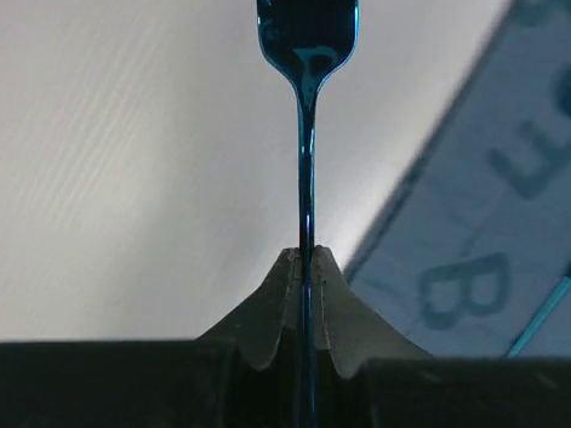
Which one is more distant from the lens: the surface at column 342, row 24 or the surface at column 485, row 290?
The surface at column 485, row 290 is the farther one.

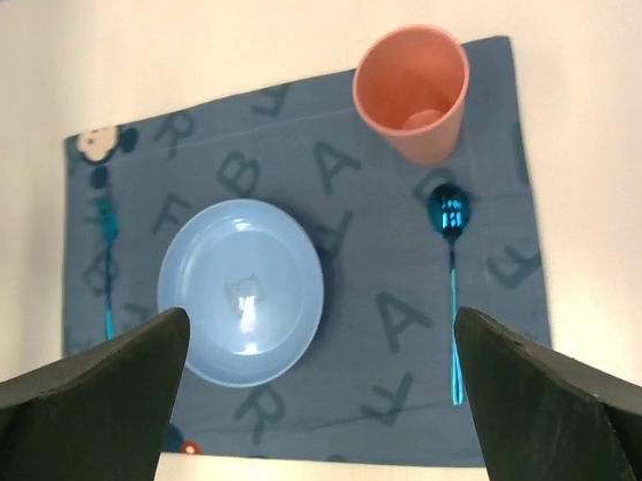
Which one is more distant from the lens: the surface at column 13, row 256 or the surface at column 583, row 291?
The surface at column 13, row 256 is the farther one.

